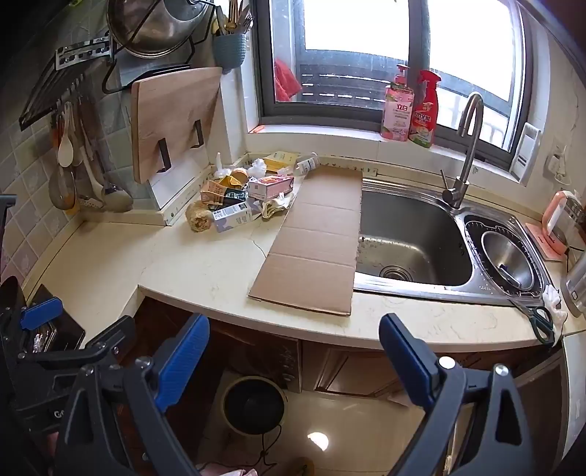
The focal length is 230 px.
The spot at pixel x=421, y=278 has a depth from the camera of twenty-five inches.
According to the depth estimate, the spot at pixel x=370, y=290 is fourteen inches from the camera.
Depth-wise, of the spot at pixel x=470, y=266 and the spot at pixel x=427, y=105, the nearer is the spot at pixel x=470, y=266.
